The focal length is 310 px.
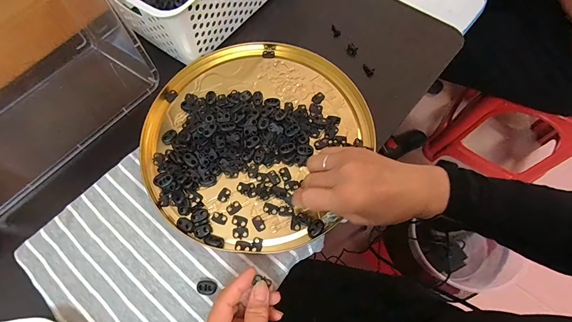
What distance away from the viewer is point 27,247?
0.35 m

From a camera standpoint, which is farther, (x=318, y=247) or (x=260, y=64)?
(x=260, y=64)

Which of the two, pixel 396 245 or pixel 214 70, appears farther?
pixel 396 245

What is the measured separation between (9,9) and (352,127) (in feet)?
1.63

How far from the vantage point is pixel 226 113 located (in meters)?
0.40

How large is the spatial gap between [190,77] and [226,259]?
0.874 ft

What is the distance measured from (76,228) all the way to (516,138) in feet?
5.01

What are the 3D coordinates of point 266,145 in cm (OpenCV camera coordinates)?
(-2.7, -2.0, 40.2)

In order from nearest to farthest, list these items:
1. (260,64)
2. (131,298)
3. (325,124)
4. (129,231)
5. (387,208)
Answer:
(387,208) → (131,298) → (129,231) → (325,124) → (260,64)

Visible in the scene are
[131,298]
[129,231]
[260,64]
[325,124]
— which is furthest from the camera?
[260,64]

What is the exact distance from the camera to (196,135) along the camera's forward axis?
400mm

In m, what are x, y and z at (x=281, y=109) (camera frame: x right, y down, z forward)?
(-0.008, -0.070, 0.425)

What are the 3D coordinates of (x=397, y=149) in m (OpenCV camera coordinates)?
(0.412, -0.043, 1.198)

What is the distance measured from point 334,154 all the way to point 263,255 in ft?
0.46

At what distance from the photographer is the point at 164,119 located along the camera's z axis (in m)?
0.42

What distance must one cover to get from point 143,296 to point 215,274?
0.08 metres

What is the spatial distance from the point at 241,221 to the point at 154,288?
0.12 metres

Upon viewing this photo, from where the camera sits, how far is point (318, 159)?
0.34 metres

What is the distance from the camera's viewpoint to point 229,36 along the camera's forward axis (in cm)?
49.7

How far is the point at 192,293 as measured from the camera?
338 millimetres

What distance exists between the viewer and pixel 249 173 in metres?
0.40

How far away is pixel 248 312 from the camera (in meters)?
0.28

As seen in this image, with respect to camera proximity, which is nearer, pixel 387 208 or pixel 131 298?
pixel 387 208
